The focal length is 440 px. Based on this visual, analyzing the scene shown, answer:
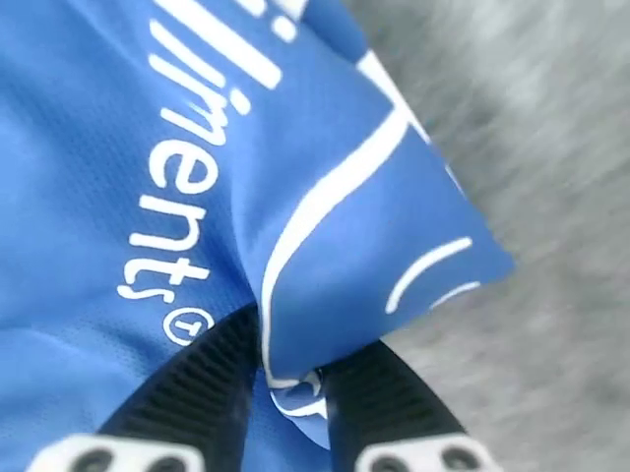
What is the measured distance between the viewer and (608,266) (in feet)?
0.33

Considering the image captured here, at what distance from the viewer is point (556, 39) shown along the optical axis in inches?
3.04

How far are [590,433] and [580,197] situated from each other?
77mm

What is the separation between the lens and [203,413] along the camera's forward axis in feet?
0.28

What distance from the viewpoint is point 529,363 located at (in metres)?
0.12

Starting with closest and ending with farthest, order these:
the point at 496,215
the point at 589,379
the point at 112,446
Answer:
the point at 112,446 < the point at 496,215 < the point at 589,379

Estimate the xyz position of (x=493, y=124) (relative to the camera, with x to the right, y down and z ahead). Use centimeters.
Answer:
(3.2, -2.1, 8.5)

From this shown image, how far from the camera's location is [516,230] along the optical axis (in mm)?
97

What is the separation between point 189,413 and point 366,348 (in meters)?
0.04

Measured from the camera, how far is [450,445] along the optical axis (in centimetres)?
7.7

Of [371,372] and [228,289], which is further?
[228,289]

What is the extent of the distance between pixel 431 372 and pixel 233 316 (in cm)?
5.6

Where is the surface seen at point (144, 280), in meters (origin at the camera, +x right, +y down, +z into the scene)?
(-0.048, 0.012, 0.120)

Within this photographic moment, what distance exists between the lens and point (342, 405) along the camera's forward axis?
9.1 centimetres

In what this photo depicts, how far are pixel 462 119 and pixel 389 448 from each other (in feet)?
0.20

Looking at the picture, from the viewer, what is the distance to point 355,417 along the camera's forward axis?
0.286ft

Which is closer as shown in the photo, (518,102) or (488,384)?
(518,102)

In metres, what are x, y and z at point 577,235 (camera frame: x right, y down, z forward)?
(0.054, 0.000, 0.096)

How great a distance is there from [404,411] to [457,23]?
0.07 metres

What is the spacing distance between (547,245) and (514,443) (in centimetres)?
7.0

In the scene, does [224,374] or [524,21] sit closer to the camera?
[524,21]

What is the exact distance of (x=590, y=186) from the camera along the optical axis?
0.295 ft

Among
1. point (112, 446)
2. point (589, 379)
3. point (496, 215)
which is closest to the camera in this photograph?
point (112, 446)
